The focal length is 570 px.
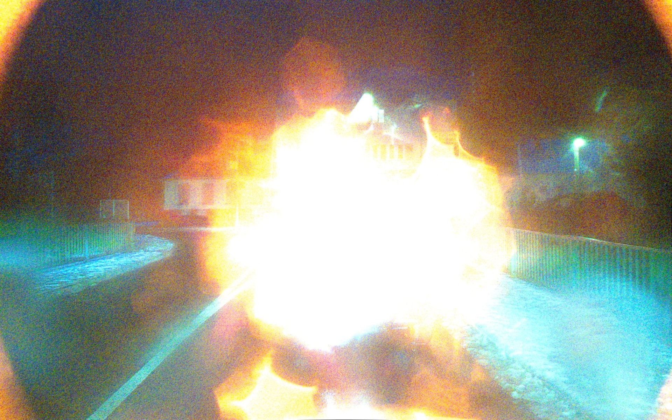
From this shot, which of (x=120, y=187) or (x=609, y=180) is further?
(x=120, y=187)

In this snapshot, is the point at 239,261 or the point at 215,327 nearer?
the point at 215,327

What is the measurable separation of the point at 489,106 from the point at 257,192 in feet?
128

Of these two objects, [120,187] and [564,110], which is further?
[120,187]

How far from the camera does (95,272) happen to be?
1217 cm

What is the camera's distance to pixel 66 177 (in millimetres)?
62179

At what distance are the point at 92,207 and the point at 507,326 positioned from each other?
17.2m

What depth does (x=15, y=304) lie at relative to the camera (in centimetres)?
857

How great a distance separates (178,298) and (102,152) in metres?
61.4

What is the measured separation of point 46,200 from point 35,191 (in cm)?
198

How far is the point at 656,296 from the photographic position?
6236 mm

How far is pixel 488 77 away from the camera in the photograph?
14.7 m

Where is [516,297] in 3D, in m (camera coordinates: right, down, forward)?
(2.60, 1.28, 8.40)

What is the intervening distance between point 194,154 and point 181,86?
13.6 m

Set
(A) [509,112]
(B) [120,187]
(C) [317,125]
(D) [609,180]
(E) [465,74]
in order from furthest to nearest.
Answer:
(B) [120,187], (C) [317,125], (E) [465,74], (A) [509,112], (D) [609,180]

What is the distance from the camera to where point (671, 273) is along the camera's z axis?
5.88 m

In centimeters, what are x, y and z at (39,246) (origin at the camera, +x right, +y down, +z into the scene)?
(-644, 80, 1206)

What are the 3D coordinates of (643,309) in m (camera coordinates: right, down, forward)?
(3.46, 1.13, 6.47)

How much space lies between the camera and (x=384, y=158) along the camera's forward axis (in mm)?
50078

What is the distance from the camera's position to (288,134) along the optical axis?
5149cm

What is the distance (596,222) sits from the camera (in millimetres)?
13462

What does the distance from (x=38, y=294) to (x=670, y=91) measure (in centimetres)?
1188

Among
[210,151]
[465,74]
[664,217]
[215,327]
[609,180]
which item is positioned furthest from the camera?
[210,151]
